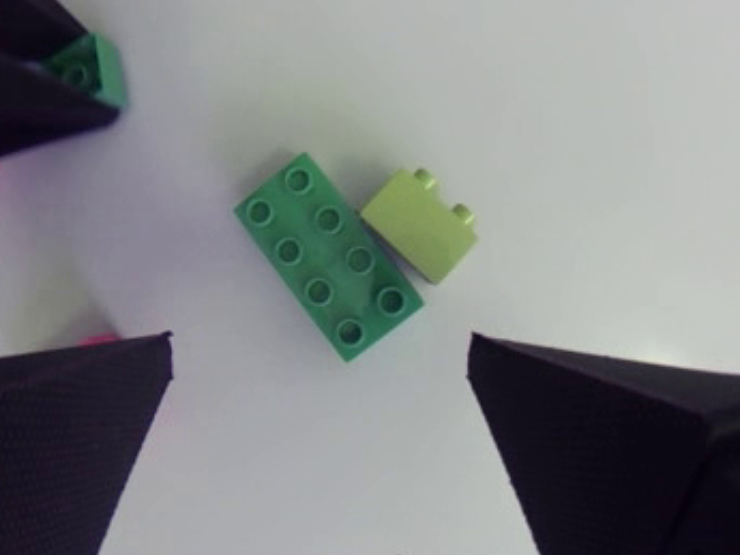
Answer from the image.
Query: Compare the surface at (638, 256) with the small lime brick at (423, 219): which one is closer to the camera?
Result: the small lime brick at (423, 219)
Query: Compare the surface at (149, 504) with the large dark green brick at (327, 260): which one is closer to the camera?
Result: the large dark green brick at (327, 260)
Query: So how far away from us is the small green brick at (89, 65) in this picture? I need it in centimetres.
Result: about 16.0 cm
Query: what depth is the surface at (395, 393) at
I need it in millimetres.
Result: about 172 mm
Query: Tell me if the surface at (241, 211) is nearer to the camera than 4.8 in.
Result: no
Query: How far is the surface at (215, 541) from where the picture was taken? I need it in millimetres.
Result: about 178 mm
